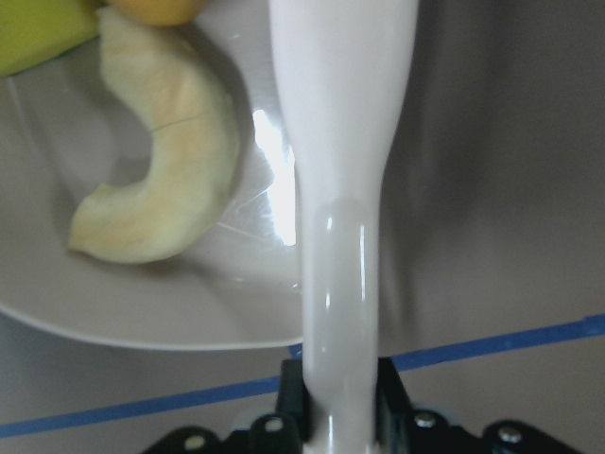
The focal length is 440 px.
Q: What's nearer the camera in this picture, the spot at pixel 558,393 or the spot at pixel 527,61?
A: The spot at pixel 527,61 is nearer the lens.
Q: Out of the spot at pixel 326,276 and the spot at pixel 68,95, which one is the farther away?
A: Farther: the spot at pixel 68,95
Q: Estimate depth: the spot at pixel 386,222. (in mm) Roughly is fine.
A: Close to 205 millimetres.
Q: Depth of the spot at pixel 286,219 from the viewer, in mm? Roughly is fine.
A: That's 208 millimetres.
Q: How far off is the spot at pixel 88,147 from whoever took this picture, in mm? Roughly is fine.
A: Depth: 203 millimetres.
Q: Estimate the true distance between the spot at pixel 386,222 and the spot at pixel 326,276. (in mm) Roughly is fine.
A: Straight line: 83 millimetres.
Q: Please give distance of the spot at pixel 558,393 from the spot at pixel 527,61. (in mm) Roughly is fine.
A: ~169 millimetres
Q: Could you work out the distance between the spot at pixel 286,219 and the spot at pixel 68,95, in mm? Roughly is fine.
A: Around 113 millimetres, point to point.
